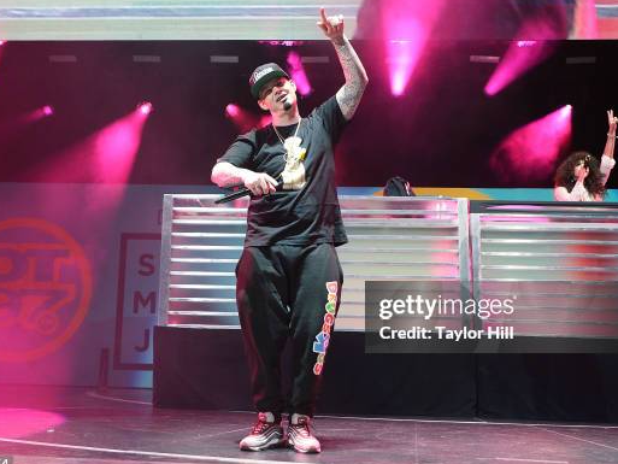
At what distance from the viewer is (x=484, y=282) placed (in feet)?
13.3

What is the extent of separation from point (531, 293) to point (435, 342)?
2.32ft

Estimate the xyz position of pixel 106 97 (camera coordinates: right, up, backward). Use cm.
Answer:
(-212, 141, -690)

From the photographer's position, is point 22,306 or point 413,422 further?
point 22,306

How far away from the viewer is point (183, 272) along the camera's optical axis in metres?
4.20

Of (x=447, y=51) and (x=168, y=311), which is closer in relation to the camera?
(x=168, y=311)

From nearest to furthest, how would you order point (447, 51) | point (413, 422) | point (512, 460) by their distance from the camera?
1. point (512, 460)
2. point (413, 422)
3. point (447, 51)

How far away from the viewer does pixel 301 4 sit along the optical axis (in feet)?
14.9

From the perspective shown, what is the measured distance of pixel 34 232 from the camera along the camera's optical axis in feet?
22.0

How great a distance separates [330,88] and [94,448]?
4.94 m

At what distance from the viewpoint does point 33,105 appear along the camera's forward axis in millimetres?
6833

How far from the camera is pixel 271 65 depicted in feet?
9.10

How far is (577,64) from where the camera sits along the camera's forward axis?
6557mm

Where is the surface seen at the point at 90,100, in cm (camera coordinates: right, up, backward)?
(-229, 138, -691)

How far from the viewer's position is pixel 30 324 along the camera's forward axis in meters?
6.54

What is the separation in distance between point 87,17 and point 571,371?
3.87 metres

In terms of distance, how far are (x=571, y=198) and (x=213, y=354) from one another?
2934mm

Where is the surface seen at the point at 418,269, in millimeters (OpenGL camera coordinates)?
(695, -237, -4206)

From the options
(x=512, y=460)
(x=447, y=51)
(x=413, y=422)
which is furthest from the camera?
(x=447, y=51)

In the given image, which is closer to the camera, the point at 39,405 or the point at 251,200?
the point at 251,200

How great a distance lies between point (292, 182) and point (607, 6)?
9.84 ft

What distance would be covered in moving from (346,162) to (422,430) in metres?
3.87

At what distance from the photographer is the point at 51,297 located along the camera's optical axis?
6.56 metres
